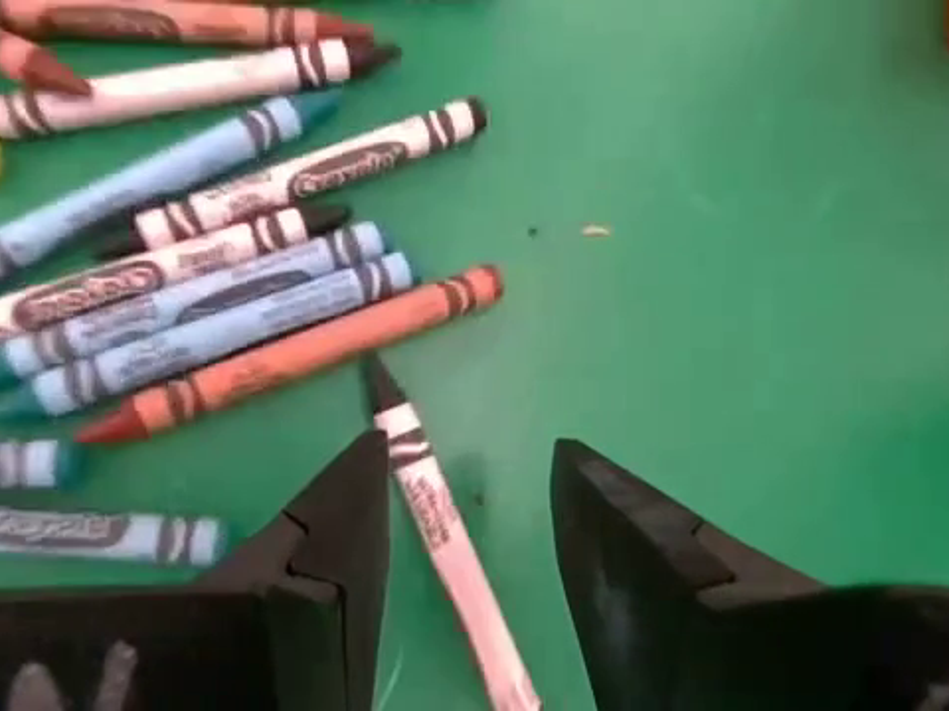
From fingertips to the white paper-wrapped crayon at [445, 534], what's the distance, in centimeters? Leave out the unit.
2.7
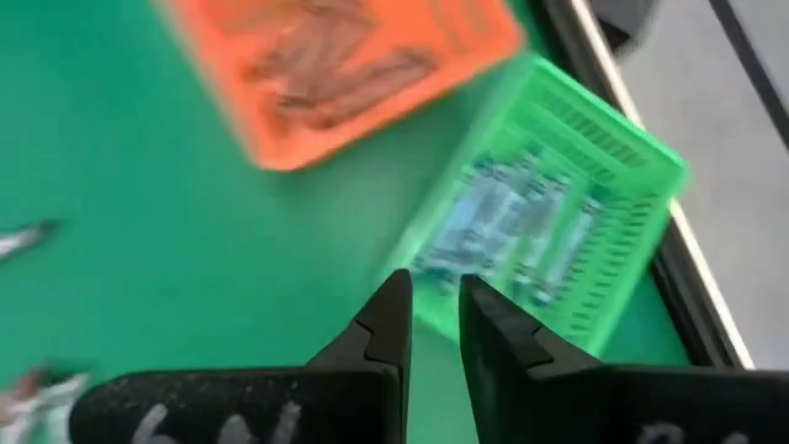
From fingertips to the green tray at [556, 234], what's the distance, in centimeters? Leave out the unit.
17.1
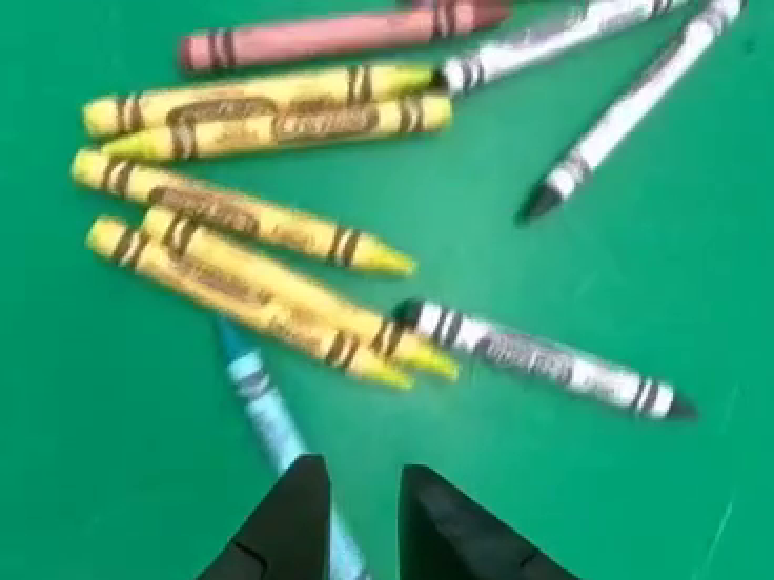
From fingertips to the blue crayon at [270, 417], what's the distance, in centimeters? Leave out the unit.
6.7
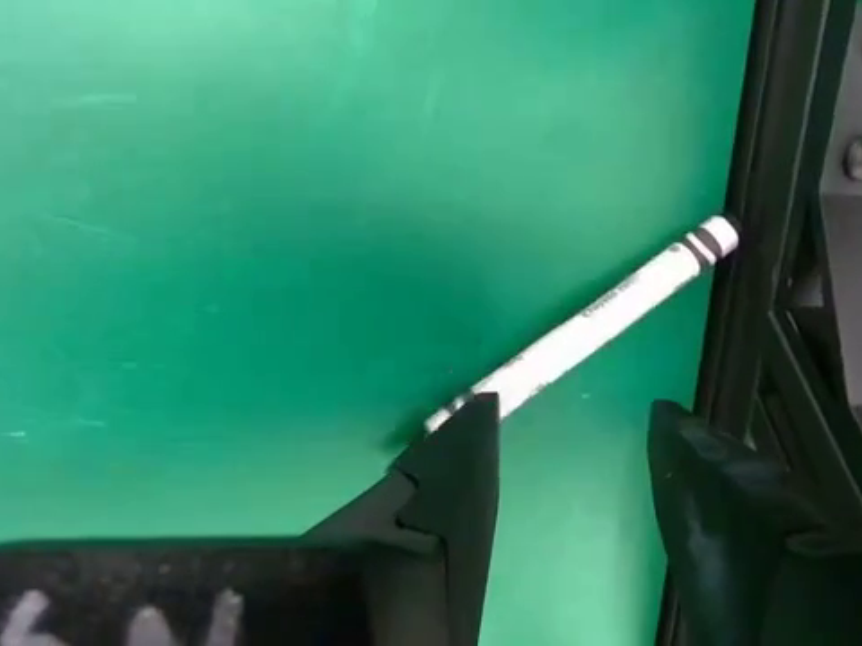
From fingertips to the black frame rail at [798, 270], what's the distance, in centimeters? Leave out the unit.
5.7
